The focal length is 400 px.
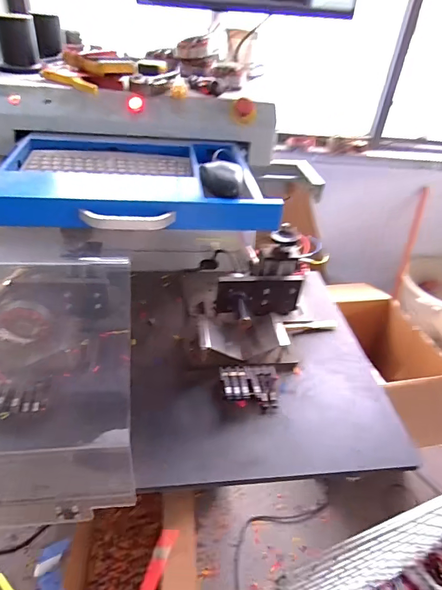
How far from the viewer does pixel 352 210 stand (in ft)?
6.662

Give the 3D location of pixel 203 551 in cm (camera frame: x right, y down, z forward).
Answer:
(-5.6, 80.0, 123.4)

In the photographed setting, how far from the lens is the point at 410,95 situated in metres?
1.851

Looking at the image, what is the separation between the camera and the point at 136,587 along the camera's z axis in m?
1.161

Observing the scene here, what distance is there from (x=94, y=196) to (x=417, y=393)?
4.885ft

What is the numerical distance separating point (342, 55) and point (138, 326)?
141.4 centimetres

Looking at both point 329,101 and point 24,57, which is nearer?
point 24,57

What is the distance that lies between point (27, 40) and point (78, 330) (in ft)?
2.079

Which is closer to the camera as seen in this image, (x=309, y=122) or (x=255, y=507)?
(x=255, y=507)

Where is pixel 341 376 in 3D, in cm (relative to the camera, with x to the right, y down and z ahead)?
(24.6, 16.7, 80.6)

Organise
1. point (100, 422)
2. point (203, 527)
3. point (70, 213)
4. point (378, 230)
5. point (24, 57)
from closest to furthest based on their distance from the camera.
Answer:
point (70, 213) < point (100, 422) < point (24, 57) < point (203, 527) < point (378, 230)

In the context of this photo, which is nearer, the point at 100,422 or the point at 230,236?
the point at 100,422

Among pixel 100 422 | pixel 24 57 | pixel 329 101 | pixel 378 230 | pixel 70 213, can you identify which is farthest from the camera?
pixel 378 230

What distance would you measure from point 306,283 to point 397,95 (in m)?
1.400

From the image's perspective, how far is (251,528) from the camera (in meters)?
1.281

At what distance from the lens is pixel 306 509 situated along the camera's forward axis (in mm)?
1359

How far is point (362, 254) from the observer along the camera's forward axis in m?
2.058

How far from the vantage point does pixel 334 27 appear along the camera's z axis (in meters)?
1.561

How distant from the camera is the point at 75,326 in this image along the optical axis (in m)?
0.809

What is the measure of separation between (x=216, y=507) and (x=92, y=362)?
85.2 cm

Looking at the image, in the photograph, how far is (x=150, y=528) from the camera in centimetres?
125.8

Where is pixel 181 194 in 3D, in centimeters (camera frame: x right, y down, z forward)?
(-6.3, -16.0, 62.9)

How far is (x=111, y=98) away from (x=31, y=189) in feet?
0.966
